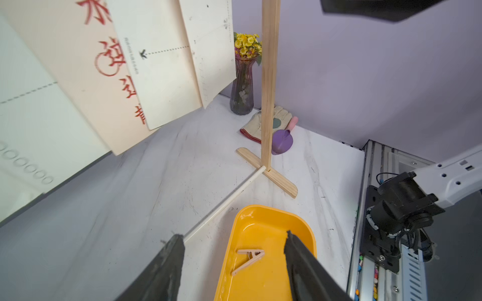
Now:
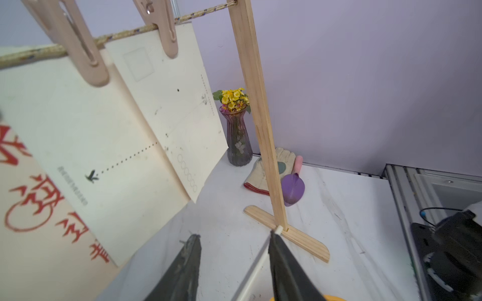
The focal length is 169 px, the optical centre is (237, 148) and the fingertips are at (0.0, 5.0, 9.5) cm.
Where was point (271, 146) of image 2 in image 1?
[272, 90]
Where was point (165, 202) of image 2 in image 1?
[184, 98]
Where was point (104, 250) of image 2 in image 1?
[143, 114]
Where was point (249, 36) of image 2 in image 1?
out of view
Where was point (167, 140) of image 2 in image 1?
[194, 46]
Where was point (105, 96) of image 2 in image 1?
out of view
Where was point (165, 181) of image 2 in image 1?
[186, 82]
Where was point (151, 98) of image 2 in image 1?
[190, 4]
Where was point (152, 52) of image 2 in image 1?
out of view
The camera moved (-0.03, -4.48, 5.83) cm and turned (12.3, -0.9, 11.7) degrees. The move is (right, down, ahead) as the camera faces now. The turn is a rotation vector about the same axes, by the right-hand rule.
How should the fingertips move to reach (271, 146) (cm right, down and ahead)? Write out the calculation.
In image 1: (272, 90)
Lens distortion: small, but non-square pixels can throw off triangulation
Estimated depth ≈ 29.6 cm
Right of the camera ≈ 6.0 cm
Down from the camera ≈ -0.2 cm
Offset = (right, down, depth) - fingertips = (6.0, -0.2, 29.6) - (0.0, 5.0, 9.5) = (6.0, -5.2, 20.1) cm
Between the fingers? no
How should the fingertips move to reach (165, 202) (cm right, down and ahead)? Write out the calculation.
In image 1: (184, 98)
Lens distortion: small, but non-square pixels can throw off triangulation
Estimated depth ≈ 15.7 cm
Right of the camera ≈ -6.7 cm
Down from the camera ≈ 4.7 cm
Offset = (right, down, depth) - fingertips = (-6.7, 4.7, 15.7) - (0.0, 5.0, 9.5) = (-6.7, -0.3, 6.2) cm
Between the fingers? no
